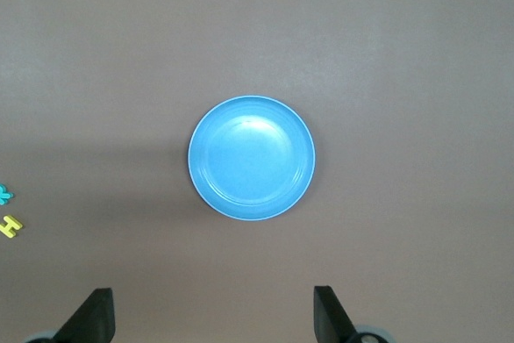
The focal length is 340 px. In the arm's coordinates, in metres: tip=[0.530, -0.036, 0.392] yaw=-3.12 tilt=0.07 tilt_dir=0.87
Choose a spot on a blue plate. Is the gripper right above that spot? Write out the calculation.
Blue plate: pixel (253, 157)
Going straight down, the gripper lands at: (239, 163)
Gap right in the image ≈ 0.021 m
Gap up in the image ≈ 0.011 m
Image right, in the arm's axes = (cos(yaw), sin(yaw)) = (cos(-3.12), sin(-3.12)) = (-1.000, -0.022)
Image up, in the arm's axes = (-sin(yaw), cos(yaw)) = (0.022, -1.000)
Move = gap right * image right + gap up * image up = 0.021 * (-1.000, -0.022) + 0.011 * (0.022, -1.000) = (-0.021, -0.011) m
New position = tip + move = (0.530, -0.036) + (-0.021, -0.011) = (0.509, -0.047) m
Distance to move = sqrt((-0.021)^2 + (-0.011)^2) = 0.024 m
Lined up (within 0.02 m)? 0.024 >= 0.02, so no
